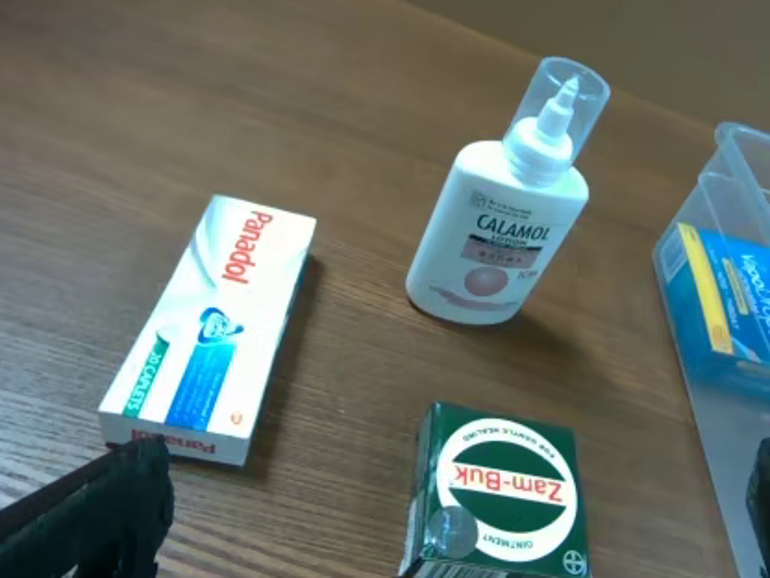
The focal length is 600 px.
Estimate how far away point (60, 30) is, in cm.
37.6
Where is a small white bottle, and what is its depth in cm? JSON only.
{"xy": [513, 197], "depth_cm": 25.1}
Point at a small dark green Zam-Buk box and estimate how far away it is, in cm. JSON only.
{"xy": [496, 506], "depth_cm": 22.0}
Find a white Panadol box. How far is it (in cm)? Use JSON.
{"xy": [186, 393], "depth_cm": 21.4}
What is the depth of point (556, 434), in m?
0.25
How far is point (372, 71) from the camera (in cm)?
46.4
